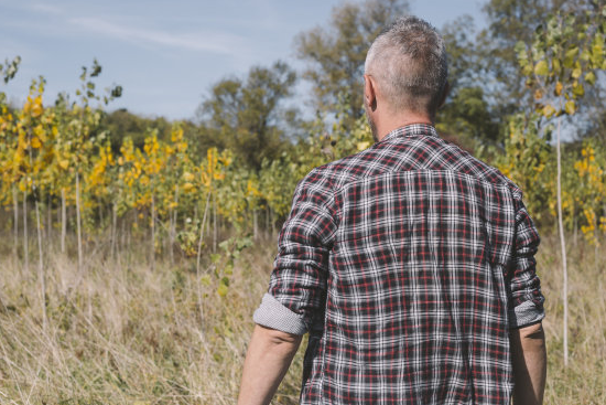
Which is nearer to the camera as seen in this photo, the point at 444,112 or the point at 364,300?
the point at 364,300

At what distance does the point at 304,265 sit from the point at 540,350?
0.67 metres

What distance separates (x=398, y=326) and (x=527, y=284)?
363 millimetres

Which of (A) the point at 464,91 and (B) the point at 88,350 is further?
(A) the point at 464,91

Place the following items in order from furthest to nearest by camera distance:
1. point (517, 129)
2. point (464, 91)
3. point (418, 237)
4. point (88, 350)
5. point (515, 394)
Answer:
point (464, 91) > point (517, 129) > point (88, 350) > point (515, 394) > point (418, 237)

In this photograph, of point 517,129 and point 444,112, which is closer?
point 517,129

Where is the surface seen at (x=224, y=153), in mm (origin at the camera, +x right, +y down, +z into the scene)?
(-651, -400, 4910)

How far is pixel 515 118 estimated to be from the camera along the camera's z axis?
623 centimetres

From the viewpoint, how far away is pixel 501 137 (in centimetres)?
2726

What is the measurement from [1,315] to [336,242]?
12.6 ft

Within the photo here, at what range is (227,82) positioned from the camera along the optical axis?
119 feet

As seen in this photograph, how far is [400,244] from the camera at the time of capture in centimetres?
130

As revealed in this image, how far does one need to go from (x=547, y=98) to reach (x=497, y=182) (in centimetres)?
322

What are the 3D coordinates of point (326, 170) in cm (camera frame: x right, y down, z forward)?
(5, -7, 136)

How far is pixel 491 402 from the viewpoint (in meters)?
1.38

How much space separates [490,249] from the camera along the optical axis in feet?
4.50

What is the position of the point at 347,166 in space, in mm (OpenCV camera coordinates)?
(102, -83, 1360)

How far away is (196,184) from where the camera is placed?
4096 mm

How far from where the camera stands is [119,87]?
5064 millimetres

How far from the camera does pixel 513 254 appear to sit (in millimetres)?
1420

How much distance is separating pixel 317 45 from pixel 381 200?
29.6 metres

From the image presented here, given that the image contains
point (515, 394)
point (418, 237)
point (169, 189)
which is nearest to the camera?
point (418, 237)

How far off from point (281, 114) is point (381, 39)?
35.0m
